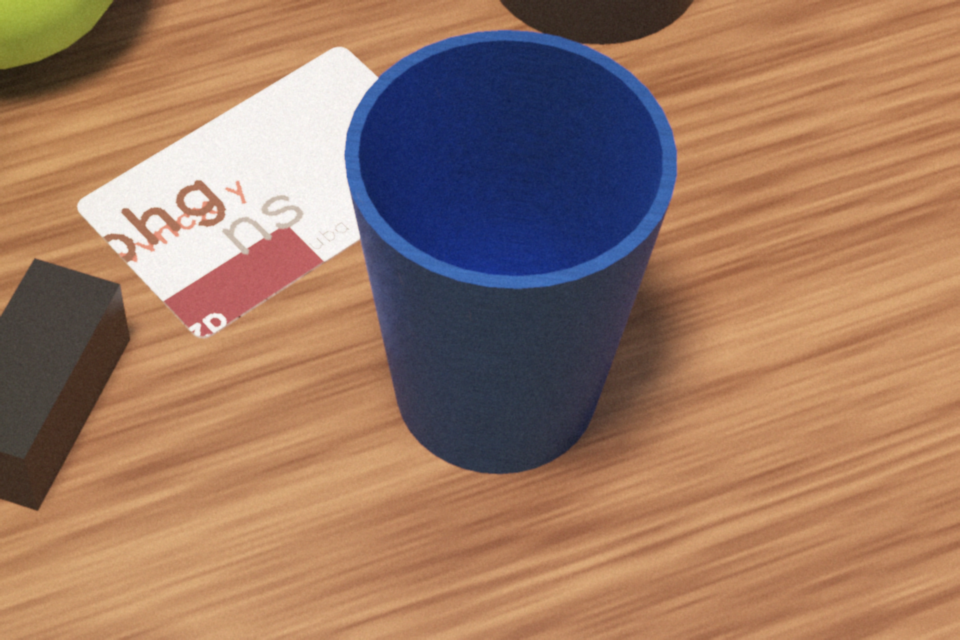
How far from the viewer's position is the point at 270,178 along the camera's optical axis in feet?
1.82

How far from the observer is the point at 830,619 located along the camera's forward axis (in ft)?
1.60

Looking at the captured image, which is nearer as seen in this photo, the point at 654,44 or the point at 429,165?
the point at 429,165

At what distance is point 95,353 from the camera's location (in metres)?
0.50

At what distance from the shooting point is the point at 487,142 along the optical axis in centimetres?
48.9

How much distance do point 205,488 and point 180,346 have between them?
0.04 m

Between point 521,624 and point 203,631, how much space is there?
7.0 cm

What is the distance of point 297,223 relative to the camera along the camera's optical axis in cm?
54.6

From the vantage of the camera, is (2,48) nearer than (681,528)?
No

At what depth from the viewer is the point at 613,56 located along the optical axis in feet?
1.91

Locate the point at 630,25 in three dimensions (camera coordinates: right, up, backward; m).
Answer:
(0.040, 0.078, -0.581)

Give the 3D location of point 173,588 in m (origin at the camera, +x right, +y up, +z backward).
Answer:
(-0.068, -0.060, -0.487)

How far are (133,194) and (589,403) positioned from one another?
13.5cm

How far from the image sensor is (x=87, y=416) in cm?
51.2

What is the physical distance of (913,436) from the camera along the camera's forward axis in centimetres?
51.6

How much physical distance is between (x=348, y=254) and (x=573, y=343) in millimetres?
102

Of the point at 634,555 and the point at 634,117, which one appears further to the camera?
the point at 634,555
